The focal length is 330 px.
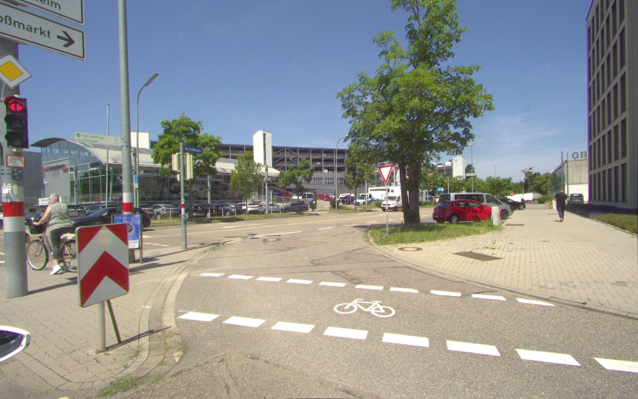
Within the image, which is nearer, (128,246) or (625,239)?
(128,246)

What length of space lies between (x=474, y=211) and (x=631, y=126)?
55.6 ft

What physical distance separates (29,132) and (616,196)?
40.1 metres

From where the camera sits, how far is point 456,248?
405 inches

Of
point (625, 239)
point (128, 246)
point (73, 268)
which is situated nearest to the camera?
point (128, 246)

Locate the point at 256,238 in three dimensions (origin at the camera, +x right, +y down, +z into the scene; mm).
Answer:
(-2725, 1362, 14023)

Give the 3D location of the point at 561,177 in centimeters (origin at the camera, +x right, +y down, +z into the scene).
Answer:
(4876, -547, 6572)

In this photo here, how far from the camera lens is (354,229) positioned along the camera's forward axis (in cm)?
1861

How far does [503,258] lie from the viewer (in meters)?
8.57

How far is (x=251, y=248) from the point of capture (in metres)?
11.1

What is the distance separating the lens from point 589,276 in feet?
21.9

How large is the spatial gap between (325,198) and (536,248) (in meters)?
67.6

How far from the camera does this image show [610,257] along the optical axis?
8.10 meters

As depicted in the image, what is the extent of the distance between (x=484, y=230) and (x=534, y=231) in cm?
198

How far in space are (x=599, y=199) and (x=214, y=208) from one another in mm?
42825

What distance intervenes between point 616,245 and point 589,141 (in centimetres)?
4123

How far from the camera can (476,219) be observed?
19.4m

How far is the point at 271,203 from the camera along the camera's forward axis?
49492 millimetres

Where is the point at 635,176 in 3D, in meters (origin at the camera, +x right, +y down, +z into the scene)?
(24.15, -2.15, 24.94)

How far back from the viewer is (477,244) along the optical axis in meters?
10.9

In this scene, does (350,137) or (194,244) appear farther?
(350,137)

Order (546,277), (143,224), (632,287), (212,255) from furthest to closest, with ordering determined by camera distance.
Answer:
1. (212,255)
2. (143,224)
3. (546,277)
4. (632,287)
